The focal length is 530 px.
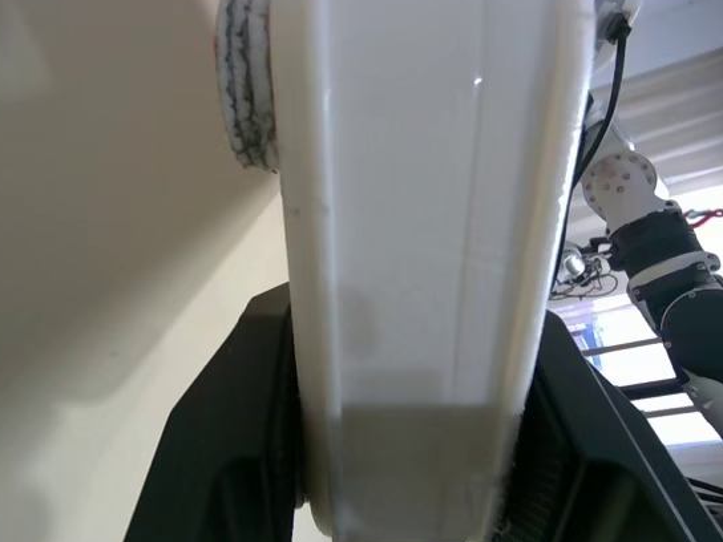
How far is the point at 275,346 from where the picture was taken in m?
0.070

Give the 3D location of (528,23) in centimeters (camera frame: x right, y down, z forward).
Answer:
(1.7, -2.6, 5.4)

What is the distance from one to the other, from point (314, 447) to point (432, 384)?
18 millimetres

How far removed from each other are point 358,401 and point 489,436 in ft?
0.056

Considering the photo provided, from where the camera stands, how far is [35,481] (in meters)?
0.110

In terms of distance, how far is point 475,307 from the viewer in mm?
59

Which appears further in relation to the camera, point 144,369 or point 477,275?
point 144,369

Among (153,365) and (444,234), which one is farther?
(153,365)

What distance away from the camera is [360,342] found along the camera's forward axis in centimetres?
6.0

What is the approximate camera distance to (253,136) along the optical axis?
0.063m

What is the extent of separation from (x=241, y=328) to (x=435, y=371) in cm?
2.8

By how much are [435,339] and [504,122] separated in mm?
25

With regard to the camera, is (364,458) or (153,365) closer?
(364,458)

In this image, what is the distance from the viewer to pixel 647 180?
0.401 m

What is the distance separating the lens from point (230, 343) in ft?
0.233

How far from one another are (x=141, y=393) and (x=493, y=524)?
0.107m

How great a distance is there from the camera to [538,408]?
0.208ft

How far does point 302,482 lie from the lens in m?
0.072

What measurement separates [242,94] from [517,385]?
4.7cm

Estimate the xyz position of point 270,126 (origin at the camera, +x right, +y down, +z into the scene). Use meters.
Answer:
(-0.011, -0.017, 0.062)

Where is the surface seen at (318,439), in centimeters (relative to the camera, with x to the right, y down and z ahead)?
(-0.5, 2.1, 6.6)
